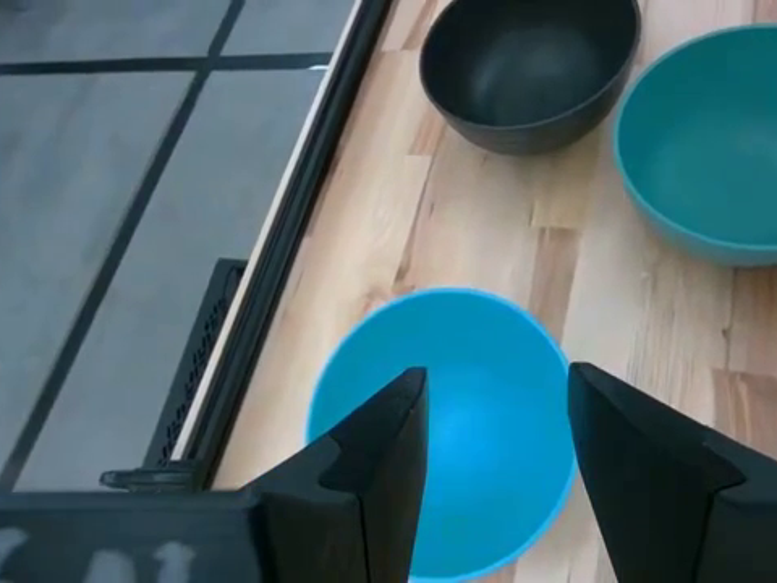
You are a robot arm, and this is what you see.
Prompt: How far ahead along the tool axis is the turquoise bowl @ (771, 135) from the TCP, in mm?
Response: Roughly 261 mm.

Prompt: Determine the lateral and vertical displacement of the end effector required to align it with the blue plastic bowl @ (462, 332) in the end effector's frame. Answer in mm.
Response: 1 mm left and 74 mm down.

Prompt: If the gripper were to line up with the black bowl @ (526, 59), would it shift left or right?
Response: Right.

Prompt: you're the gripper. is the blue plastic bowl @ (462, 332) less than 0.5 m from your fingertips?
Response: Yes.

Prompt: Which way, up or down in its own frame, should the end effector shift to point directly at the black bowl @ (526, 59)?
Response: Up.

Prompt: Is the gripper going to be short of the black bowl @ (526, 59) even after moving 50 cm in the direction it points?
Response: No.

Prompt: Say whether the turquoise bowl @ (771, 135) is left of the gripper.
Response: No.

